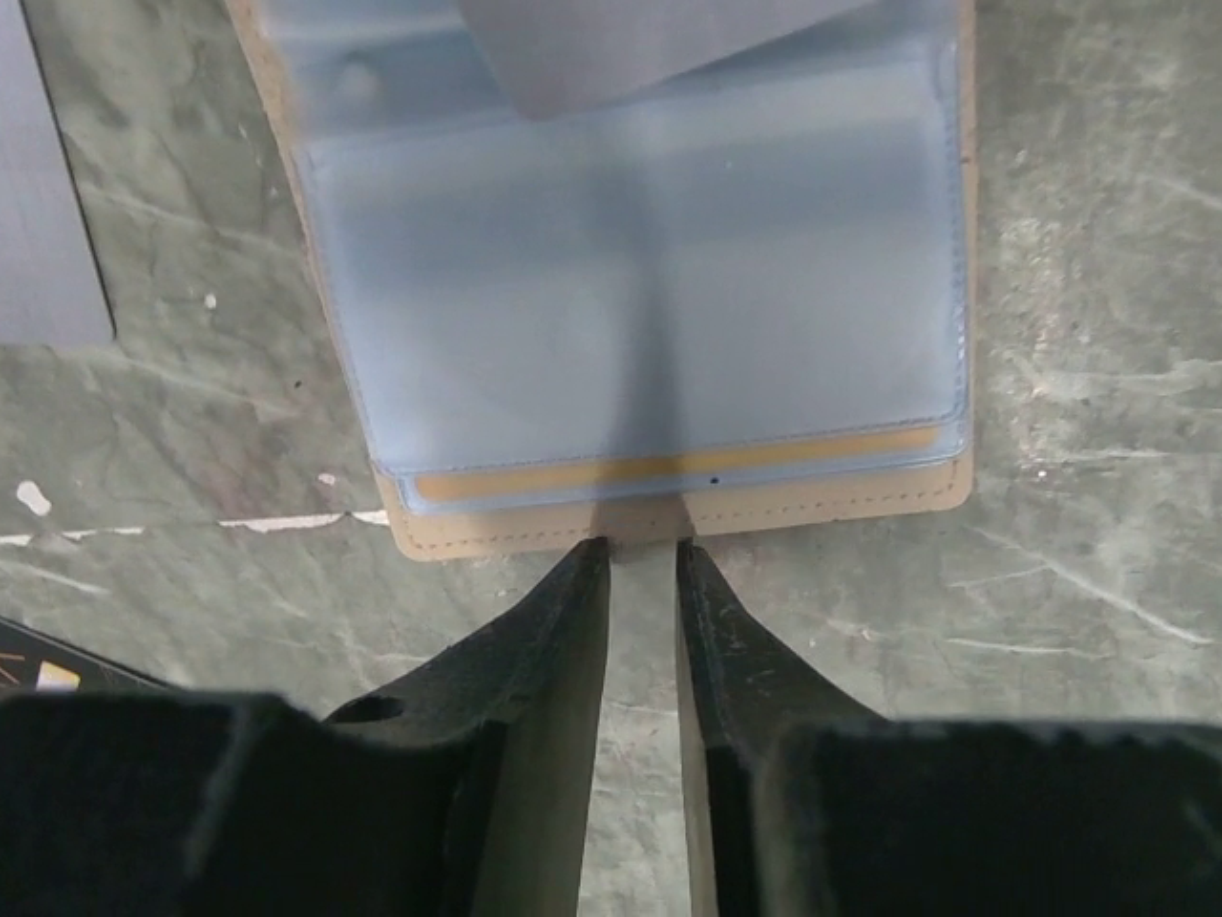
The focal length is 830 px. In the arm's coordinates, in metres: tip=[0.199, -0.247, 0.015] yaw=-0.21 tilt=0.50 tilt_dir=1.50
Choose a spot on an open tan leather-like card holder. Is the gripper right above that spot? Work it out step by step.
Open tan leather-like card holder: pixel (690, 512)
Where the gripper would land: (644, 550)
Offset right in the picture ≈ 0.008 m
Offset up in the picture ≈ 0.009 m
Picture right, in the arm's axes = (cos(yaw), sin(yaw)) = (cos(-0.21), sin(-0.21)) = (0.978, -0.208)
Picture up, in the arm's axes = (-sin(yaw), cos(yaw)) = (0.208, 0.978)
Move = offset right * picture right + offset up * picture up = 0.008 * (0.978, -0.208) + 0.009 * (0.208, 0.978) = (0.010, 0.007) m
New position = tip + move = (0.199, -0.247) + (0.010, 0.007) = (0.209, -0.240) m
Distance to move = sqrt(0.010^2 + 0.007^2) = 0.012 m
Lined up (within 0.02 m)? 0.012 < 0.02, so yes
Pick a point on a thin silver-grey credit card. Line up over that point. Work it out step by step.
Thin silver-grey credit card: pixel (632, 39)
Where the gripper would land: (644, 550)
Offset right in the picture ≈ 0.001 m
Offset up in the picture ≈ 0.083 m
Picture right, in the arm's axes = (cos(yaw), sin(yaw)) = (cos(-0.21), sin(-0.21)) = (0.978, -0.208)
Picture up, in the arm's axes = (-sin(yaw), cos(yaw)) = (0.208, 0.978)
Move = offset right * picture right + offset up * picture up = 0.001 * (0.978, -0.208) + 0.083 * (0.208, 0.978) = (0.018, 0.081) m
New position = tip + move = (0.199, -0.247) + (0.018, 0.081) = (0.217, -0.166) m
Distance to move = sqrt(0.018^2 + 0.081^2) = 0.083 m
Already lined up (within 0.02 m)? 0.083 >= 0.02, so no
